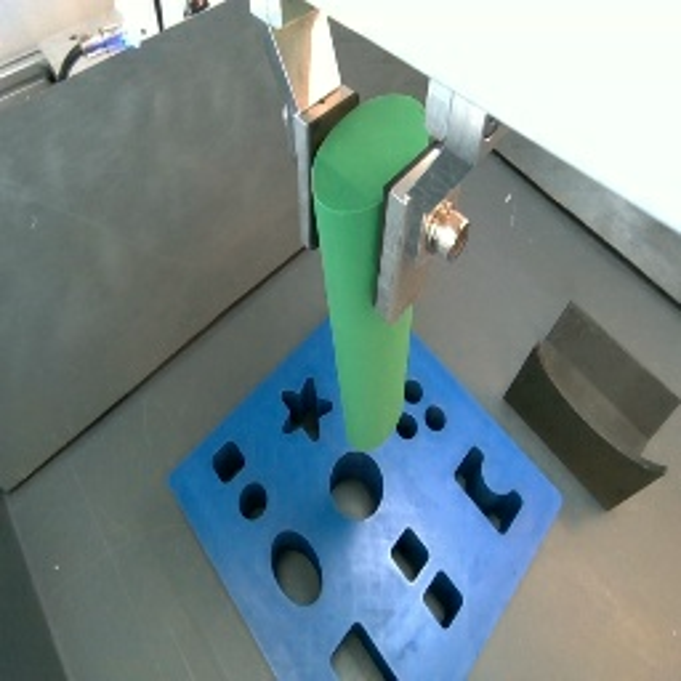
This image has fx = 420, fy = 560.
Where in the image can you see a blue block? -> [520, 536]
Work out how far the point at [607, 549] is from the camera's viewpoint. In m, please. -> Somewhere near 0.373m.
